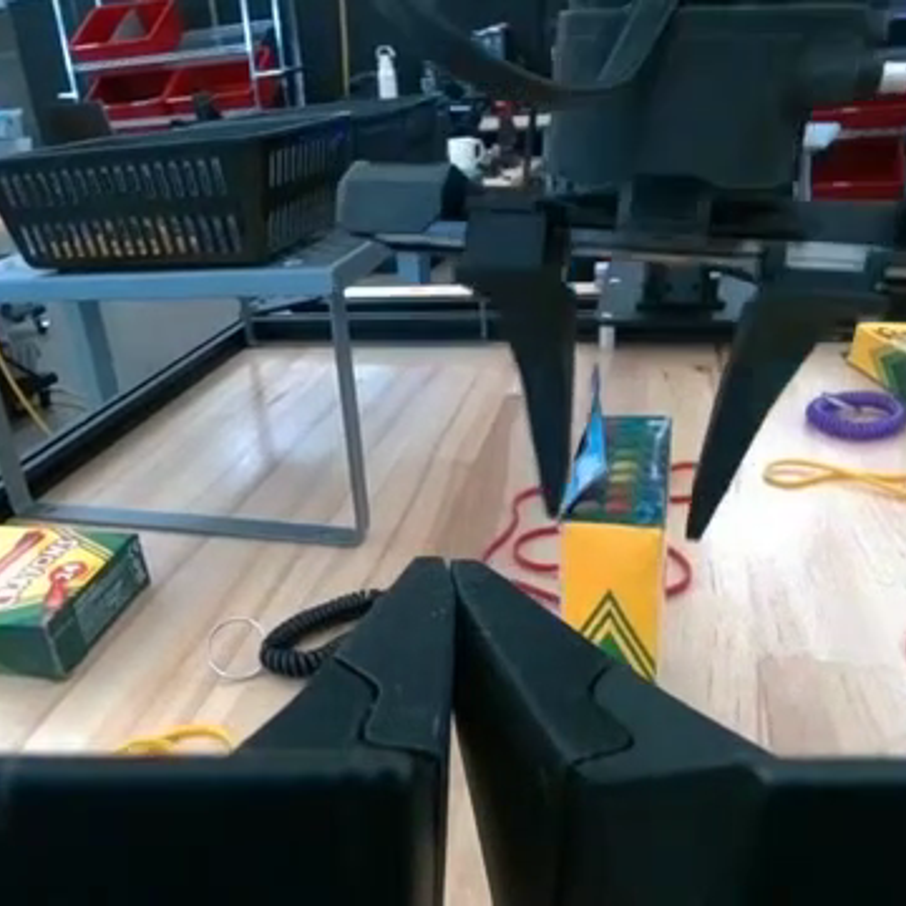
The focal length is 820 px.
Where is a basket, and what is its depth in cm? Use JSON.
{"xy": [210, 192], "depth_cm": 33.4}
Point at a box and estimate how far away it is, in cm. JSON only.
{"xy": [3, 605], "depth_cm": 33.0}
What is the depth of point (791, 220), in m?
0.211
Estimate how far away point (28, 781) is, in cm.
3.5
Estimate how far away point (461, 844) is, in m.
0.239
